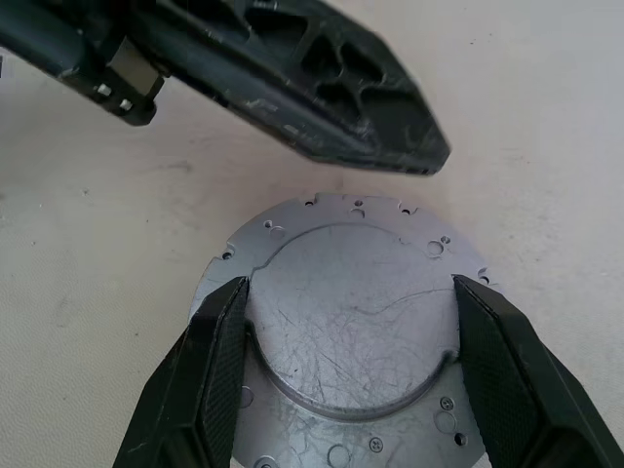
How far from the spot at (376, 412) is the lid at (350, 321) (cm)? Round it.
About 2 cm
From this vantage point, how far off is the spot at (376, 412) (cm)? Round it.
About 8 cm
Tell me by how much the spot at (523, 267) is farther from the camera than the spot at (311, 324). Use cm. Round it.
About 4 cm
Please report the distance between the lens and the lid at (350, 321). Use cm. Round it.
About 10 cm
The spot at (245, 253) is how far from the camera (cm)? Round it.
About 11 cm
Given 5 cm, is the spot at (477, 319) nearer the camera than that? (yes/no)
No
